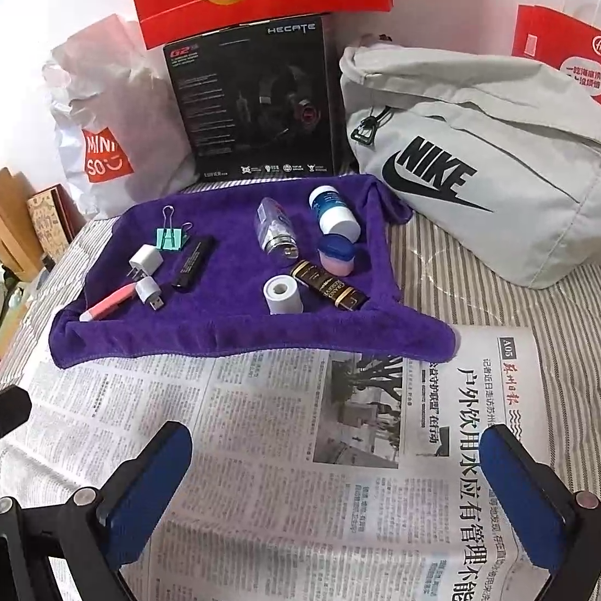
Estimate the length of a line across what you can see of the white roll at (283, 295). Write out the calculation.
Actual size ≈ 2.7 cm
Edges: (266, 300), (298, 292)
Size in pixels = √((298 - 266)² + (300 - 292)²) = 33 px
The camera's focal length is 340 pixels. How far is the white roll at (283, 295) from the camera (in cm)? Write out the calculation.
Distance from the camera = focal length · actual size / size in pixels = 340 · 2.7 / 33 = 27.8 cm
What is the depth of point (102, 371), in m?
0.276
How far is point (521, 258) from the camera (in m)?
0.274
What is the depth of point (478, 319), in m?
0.282
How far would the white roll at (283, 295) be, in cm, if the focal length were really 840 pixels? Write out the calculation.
Distance from the camera = focal length · actual size / size in pixels = 840 · 2.7 / 33 = 68.7 cm
